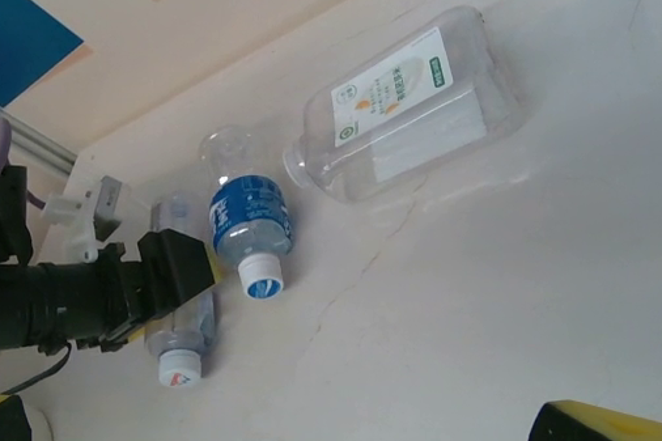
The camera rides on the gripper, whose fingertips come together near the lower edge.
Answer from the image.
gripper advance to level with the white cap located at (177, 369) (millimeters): 225
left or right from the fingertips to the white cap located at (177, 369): left
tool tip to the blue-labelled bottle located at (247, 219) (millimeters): 295
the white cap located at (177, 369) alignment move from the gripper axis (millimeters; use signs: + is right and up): (-72, -183)
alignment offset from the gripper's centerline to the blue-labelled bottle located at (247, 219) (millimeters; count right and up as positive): (-21, -87)
